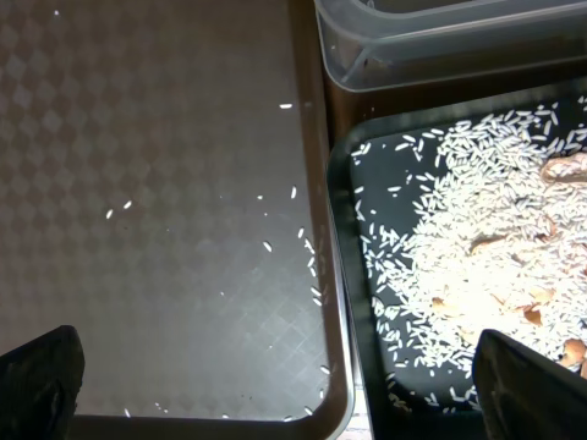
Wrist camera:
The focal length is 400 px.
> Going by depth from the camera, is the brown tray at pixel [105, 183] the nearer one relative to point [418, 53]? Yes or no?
no
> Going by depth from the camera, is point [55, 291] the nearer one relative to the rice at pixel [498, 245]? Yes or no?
no
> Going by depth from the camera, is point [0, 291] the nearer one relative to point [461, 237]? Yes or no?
no
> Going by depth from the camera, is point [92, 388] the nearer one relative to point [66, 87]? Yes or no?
no
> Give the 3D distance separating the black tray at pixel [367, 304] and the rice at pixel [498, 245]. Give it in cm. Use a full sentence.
The vector from the black tray at pixel [367, 304] to the rice at pixel [498, 245] has a length of 7.5 cm.
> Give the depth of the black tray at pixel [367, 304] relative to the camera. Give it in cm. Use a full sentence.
The distance from the camera to the black tray at pixel [367, 304] is 23.0 cm.
